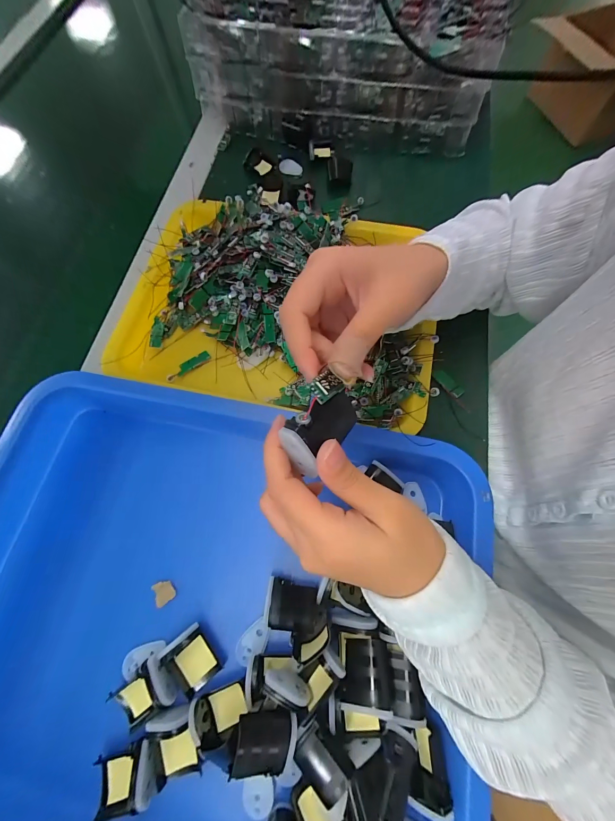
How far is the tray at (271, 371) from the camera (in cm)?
32.9
